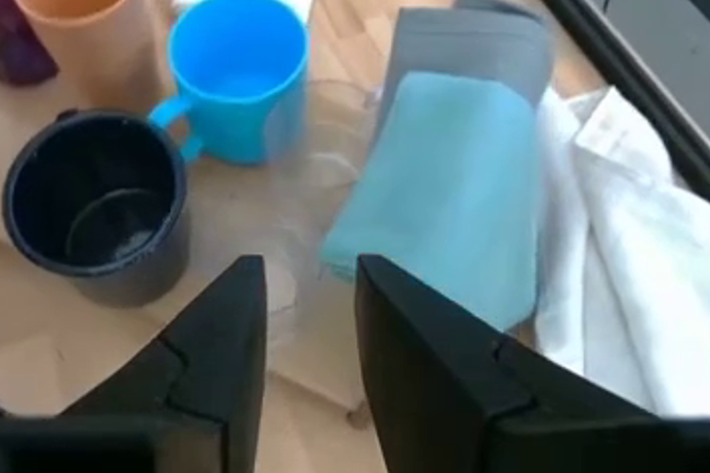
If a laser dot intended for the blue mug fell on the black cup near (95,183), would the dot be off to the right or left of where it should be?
Left.
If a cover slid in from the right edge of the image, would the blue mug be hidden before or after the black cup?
Before.
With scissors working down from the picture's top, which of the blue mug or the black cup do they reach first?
The blue mug.
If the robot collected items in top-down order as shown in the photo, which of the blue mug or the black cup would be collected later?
The black cup.
